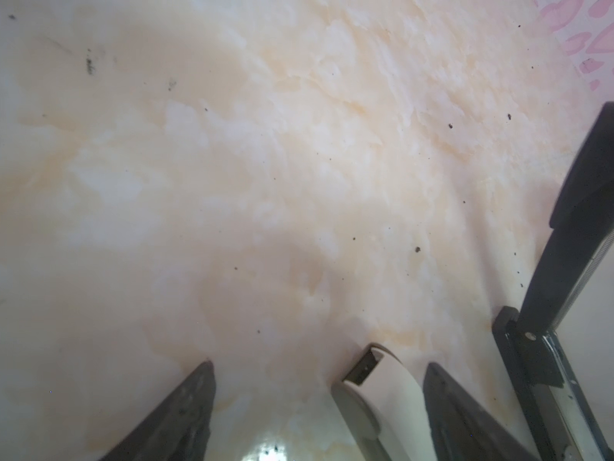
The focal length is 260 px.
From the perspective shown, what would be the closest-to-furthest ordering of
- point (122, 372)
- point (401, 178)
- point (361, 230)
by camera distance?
point (122, 372) < point (361, 230) < point (401, 178)

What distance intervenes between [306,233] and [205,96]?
0.244ft

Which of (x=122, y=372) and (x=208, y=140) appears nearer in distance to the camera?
(x=122, y=372)

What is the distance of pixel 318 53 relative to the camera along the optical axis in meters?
0.154

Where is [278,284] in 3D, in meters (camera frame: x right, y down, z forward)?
(-0.013, 0.023, 0.119)

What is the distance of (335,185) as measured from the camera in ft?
0.473

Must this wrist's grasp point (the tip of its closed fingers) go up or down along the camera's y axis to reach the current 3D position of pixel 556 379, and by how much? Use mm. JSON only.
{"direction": "down", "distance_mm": 49}

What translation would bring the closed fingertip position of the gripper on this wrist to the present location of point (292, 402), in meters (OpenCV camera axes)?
(-0.009, 0.020, 0.019)

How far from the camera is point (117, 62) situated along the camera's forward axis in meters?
0.103

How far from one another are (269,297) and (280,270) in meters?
0.012

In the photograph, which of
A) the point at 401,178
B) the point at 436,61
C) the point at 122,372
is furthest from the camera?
the point at 436,61

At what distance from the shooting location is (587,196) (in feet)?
0.437

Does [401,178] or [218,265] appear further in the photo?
[401,178]

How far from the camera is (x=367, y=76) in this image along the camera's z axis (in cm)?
17.2

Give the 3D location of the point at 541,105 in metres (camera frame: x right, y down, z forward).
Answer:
(0.317, -0.157, 0.334)

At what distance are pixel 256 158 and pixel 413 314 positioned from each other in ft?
0.412

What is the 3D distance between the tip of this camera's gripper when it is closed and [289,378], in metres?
0.025

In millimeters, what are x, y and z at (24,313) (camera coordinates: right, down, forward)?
(-84, 23, 80)

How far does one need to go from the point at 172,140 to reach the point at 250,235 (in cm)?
4.8

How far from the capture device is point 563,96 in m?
0.387

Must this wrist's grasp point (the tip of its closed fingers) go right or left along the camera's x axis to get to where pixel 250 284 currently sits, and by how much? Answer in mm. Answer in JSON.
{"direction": "left", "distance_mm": 27}

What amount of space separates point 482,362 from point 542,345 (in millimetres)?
42

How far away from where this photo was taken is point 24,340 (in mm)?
79

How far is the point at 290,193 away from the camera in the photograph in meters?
0.130

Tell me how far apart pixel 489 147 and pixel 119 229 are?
0.966ft

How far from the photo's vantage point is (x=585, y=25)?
43.0 cm

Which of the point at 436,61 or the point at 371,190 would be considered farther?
the point at 436,61
